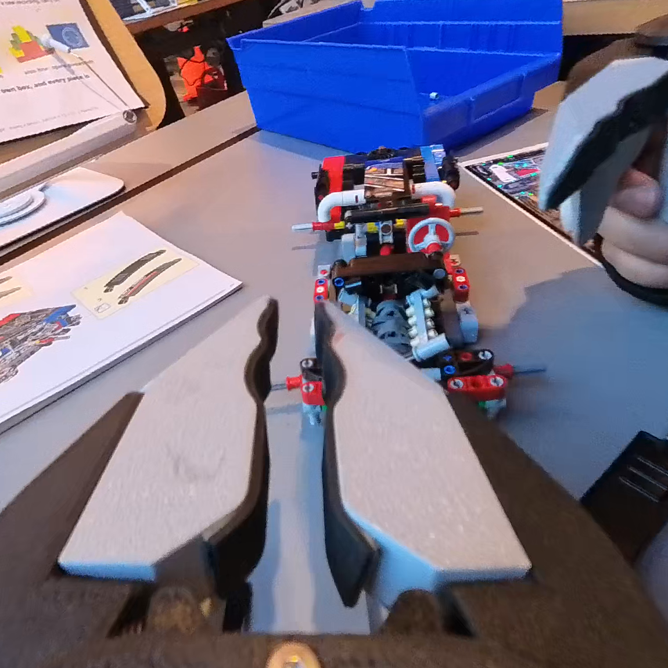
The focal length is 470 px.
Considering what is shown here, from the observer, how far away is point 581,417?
218 mm

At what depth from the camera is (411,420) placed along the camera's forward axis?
0.294ft

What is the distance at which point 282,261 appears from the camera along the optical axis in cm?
35.0

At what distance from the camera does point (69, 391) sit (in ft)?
0.864

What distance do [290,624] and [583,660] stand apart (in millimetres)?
131

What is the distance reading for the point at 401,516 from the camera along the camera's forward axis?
2.79 inches

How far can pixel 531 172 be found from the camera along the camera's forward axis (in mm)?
412

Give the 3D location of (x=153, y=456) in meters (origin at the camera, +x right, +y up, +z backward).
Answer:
(-0.032, -0.021, -0.078)

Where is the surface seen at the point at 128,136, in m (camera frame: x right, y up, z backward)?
(-0.207, 0.195, -0.455)

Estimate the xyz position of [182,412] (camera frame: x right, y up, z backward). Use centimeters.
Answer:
(-3.0, -1.5, -8.7)

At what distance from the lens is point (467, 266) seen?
0.318 meters

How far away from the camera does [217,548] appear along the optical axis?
6.5 cm

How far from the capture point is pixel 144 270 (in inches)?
14.06
